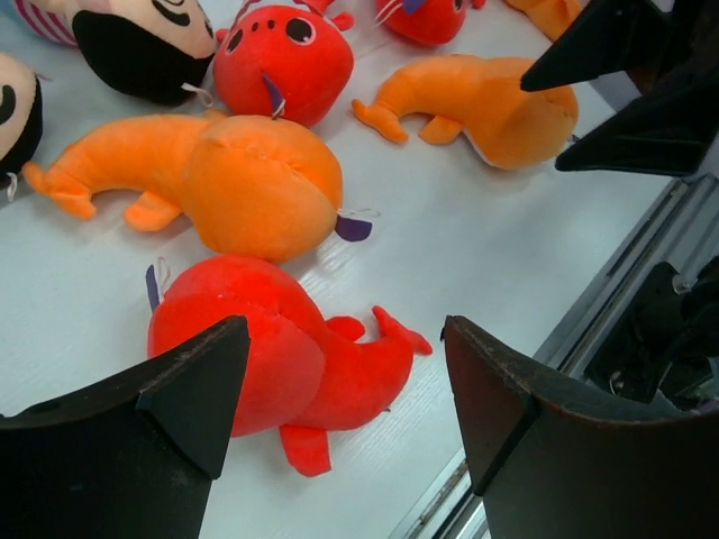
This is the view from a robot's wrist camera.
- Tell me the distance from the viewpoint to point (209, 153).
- 0.302 m
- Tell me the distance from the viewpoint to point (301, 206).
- 0.308 m
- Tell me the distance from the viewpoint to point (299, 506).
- 0.325 m
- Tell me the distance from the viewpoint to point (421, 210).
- 0.446 m
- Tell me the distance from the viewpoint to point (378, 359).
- 0.329 m
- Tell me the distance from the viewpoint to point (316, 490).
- 0.332 m
